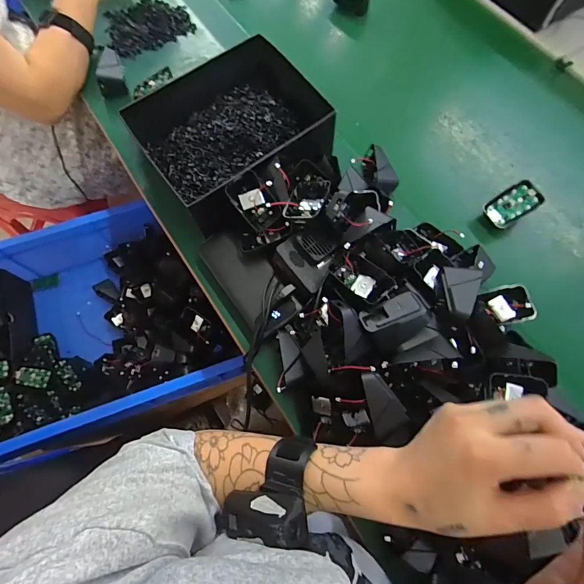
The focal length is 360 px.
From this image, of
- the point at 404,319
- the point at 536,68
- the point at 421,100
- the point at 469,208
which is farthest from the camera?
the point at 421,100

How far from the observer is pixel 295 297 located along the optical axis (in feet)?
1.50

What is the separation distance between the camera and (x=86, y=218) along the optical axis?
29.08 inches

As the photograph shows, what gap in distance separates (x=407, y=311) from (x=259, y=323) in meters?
0.17

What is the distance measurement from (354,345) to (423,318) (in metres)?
0.07

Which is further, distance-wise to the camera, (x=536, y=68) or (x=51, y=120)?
(x=536, y=68)

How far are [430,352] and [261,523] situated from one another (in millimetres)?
215

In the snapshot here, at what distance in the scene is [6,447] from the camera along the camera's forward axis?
59.8cm

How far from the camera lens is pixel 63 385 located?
69.9 centimetres

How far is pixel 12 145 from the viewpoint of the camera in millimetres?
676

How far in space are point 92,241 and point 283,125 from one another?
19.92 inches

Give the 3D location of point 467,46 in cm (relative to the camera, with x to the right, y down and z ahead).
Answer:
(37.8, -52.9, 78.1)

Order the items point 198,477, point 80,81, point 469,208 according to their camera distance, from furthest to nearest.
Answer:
1. point 80,81
2. point 469,208
3. point 198,477

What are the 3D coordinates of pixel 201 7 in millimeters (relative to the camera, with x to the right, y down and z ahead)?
(-210, -663, 843)

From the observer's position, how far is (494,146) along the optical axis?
57.1 centimetres

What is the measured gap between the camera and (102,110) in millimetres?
602

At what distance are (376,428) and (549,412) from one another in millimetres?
173

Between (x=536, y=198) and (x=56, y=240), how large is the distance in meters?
0.85

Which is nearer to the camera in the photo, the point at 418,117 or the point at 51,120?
the point at 51,120

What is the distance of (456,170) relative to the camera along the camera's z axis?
0.57 m

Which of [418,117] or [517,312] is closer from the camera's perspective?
[517,312]

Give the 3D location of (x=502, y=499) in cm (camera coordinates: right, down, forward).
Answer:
(13.5, 13.3, 23.2)

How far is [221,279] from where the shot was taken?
0.48 meters
